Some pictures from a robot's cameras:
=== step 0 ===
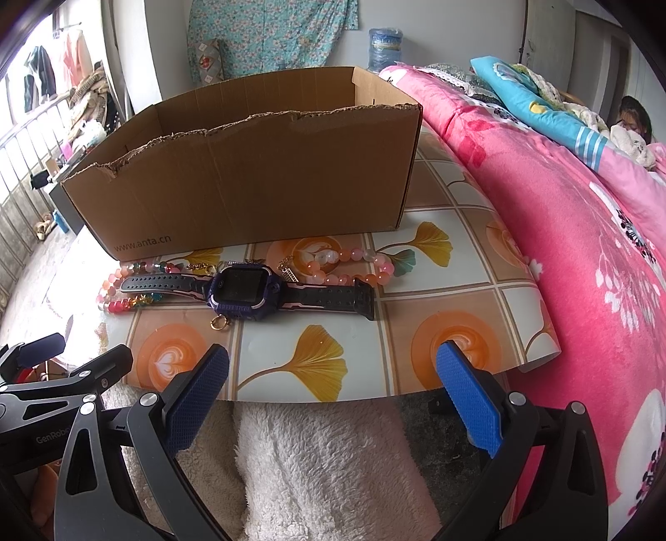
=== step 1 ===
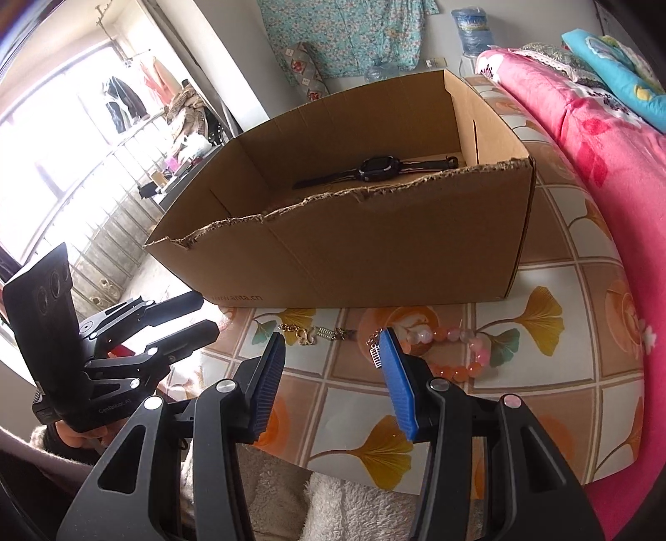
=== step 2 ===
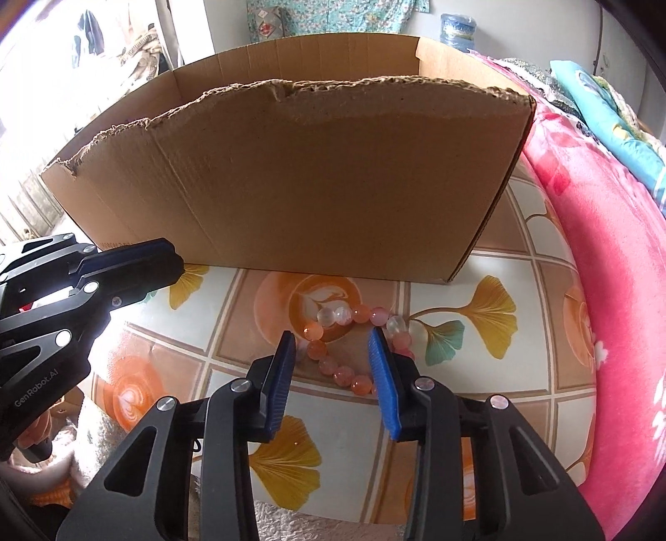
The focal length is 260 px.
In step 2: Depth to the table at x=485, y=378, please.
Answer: About 11.0 cm
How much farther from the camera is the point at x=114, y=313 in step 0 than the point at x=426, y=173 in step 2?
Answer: 9.2 cm
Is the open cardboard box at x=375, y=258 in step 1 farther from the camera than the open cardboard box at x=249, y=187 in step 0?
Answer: Nope
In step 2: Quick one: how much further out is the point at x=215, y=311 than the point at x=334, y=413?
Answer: About 3.4 cm
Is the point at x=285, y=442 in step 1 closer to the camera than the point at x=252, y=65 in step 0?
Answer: Yep
